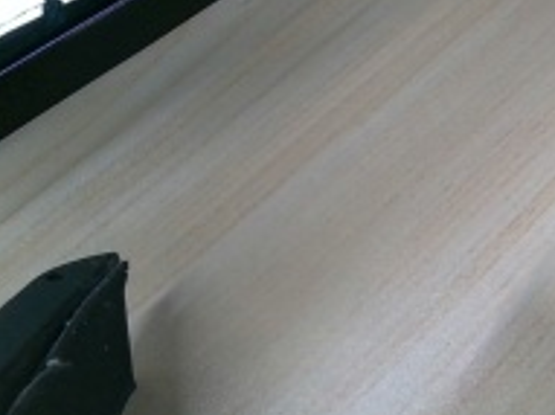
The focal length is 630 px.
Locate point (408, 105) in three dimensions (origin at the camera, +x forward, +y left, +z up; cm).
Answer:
(13.0, -2.7, 2.1)

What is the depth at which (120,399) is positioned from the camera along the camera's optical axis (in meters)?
0.093

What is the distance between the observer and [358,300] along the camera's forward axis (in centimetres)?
10.8

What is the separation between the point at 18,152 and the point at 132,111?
2.3 centimetres

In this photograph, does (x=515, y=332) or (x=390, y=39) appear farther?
(x=390, y=39)

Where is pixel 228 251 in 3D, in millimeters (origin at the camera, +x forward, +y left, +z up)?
(114, 9, -8)

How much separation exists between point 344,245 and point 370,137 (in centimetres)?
2.5

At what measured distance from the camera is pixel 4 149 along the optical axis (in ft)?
0.419

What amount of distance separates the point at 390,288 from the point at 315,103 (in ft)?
0.144

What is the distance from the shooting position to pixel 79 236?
0.383ft

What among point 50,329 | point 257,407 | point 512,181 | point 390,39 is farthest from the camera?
point 390,39

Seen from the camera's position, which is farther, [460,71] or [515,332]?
[460,71]

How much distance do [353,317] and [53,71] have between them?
76 mm

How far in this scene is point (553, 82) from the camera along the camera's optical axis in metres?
0.132

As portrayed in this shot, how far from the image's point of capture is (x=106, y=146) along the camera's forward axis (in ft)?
0.418

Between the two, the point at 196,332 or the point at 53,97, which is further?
the point at 53,97

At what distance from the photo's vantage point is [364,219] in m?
0.116

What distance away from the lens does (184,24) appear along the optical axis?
14.5 cm

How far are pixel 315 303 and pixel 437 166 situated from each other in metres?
0.037

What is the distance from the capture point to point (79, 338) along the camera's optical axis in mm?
75

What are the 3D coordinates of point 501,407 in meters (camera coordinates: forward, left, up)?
(0.097, -0.036, -0.032)

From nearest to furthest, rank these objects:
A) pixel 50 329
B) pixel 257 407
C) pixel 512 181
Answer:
pixel 50 329, pixel 257 407, pixel 512 181

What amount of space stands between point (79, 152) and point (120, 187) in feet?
0.040
